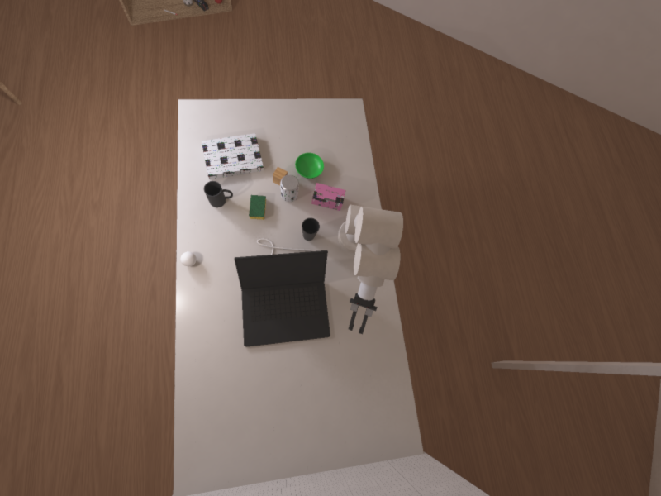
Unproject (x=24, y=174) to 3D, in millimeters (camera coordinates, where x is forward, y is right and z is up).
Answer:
(2085, -1853, 443)

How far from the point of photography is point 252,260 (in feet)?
3.930

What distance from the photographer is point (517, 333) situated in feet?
7.150

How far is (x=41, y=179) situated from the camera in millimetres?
2089

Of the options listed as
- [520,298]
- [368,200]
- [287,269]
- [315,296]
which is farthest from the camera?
[520,298]

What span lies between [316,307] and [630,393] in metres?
2.200

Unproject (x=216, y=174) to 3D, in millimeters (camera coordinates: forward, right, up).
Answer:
(1440, -478, 309)

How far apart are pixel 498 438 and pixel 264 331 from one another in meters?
1.591

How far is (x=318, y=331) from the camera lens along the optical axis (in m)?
1.319

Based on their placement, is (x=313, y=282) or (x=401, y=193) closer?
(x=313, y=282)

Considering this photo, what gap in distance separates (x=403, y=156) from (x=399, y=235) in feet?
5.389

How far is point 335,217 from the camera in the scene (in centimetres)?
148.5

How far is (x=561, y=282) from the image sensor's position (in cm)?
232.9

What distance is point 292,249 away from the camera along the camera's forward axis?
141.1cm

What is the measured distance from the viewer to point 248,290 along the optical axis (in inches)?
52.47

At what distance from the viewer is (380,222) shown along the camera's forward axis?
981 mm

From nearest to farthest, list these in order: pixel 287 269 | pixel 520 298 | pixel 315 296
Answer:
pixel 287 269 → pixel 315 296 → pixel 520 298

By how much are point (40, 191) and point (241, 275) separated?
1.688m

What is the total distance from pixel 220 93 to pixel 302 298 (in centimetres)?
181.2

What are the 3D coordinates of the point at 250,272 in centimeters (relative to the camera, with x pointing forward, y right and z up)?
(125.0, -28.9, -8.8)

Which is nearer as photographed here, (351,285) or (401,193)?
(351,285)

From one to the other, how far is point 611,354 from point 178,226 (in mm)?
2673

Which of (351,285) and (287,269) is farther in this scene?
(351,285)
